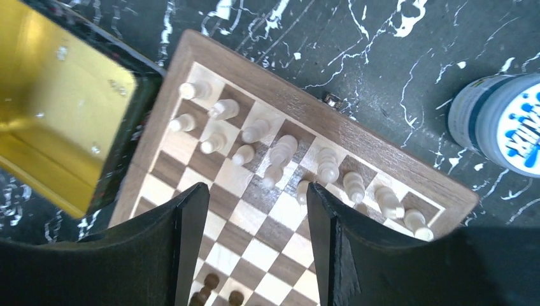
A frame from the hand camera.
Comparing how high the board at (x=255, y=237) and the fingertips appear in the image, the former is lower.
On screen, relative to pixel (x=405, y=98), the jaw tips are lower.
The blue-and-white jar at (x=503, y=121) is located 15.8 cm from the end effector's fingertips.
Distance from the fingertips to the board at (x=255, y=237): 14.1 cm.
